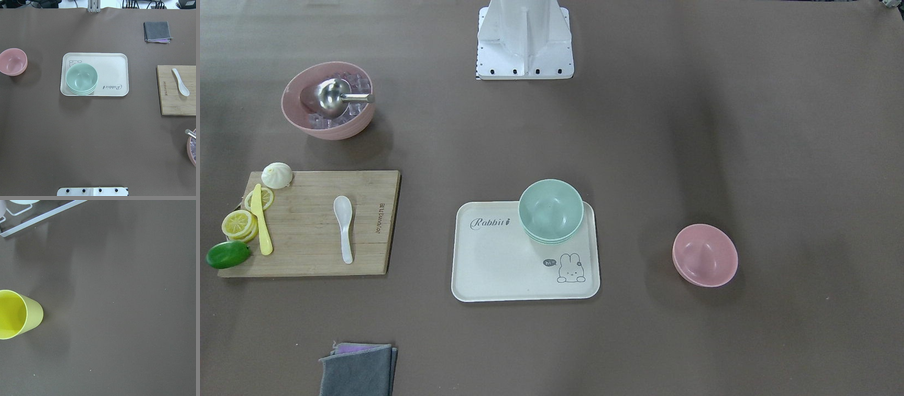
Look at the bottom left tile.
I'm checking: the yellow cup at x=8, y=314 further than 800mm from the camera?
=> no
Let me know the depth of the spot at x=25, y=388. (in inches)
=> around 14.5in
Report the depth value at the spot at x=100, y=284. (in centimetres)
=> around 36.6cm
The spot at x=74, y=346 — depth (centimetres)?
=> around 36.2cm
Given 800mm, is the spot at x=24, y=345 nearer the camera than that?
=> yes
